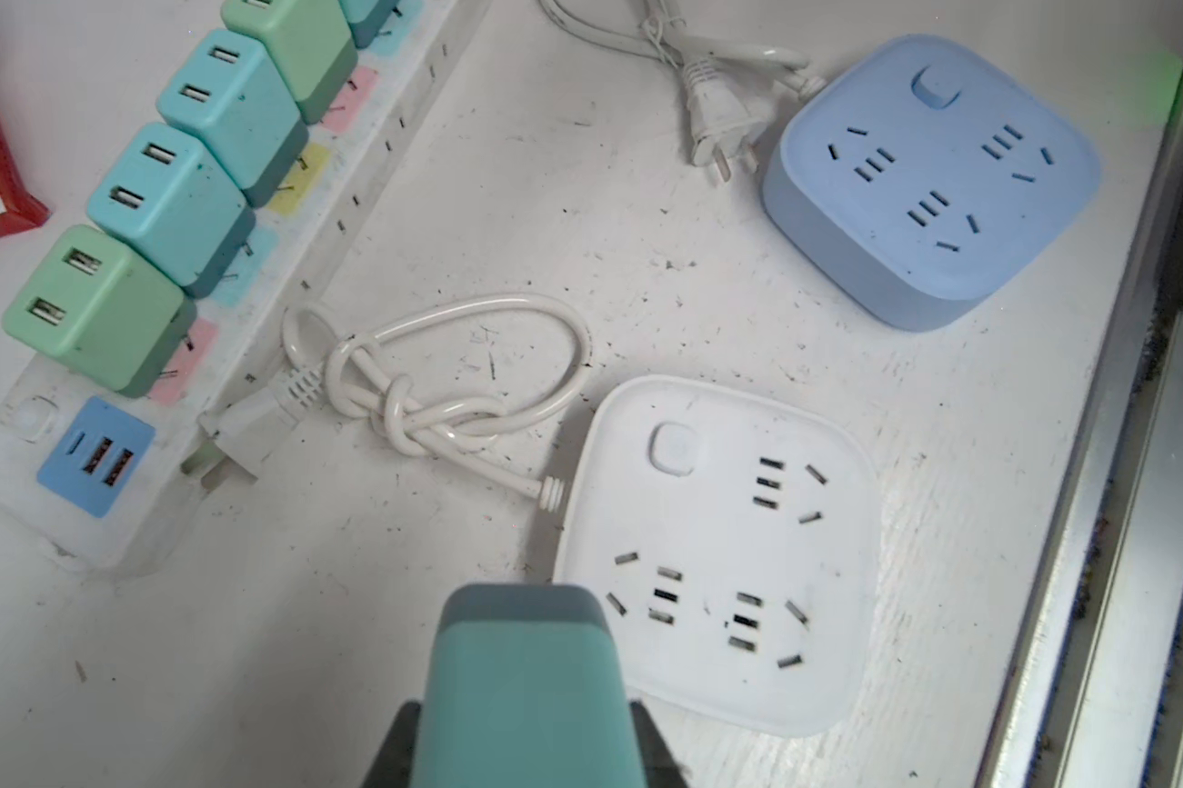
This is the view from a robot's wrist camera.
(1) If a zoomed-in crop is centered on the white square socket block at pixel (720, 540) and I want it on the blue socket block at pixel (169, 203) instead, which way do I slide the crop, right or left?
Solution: Left.
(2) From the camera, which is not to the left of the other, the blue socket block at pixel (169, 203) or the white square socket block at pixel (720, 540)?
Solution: The white square socket block.
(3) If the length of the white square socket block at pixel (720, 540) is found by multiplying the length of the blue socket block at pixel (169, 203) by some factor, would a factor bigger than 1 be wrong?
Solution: No.
